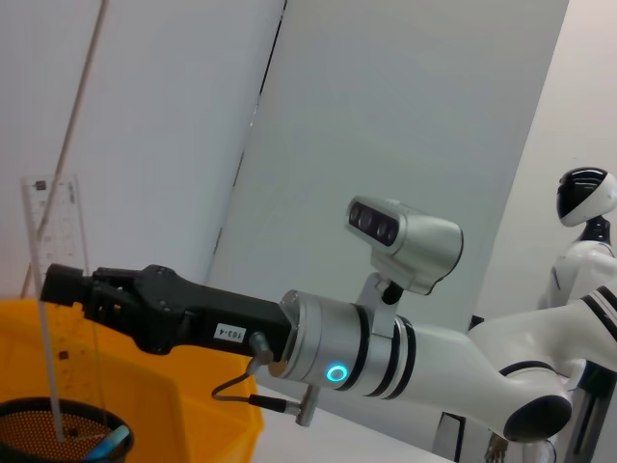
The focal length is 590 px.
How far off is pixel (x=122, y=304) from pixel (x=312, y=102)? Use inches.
about 24.0in
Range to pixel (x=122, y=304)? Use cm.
about 35.8cm
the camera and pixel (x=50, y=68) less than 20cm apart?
nope
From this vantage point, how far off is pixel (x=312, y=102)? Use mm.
about 901mm
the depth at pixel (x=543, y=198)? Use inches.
about 102.7in
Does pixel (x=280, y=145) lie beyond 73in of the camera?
nope
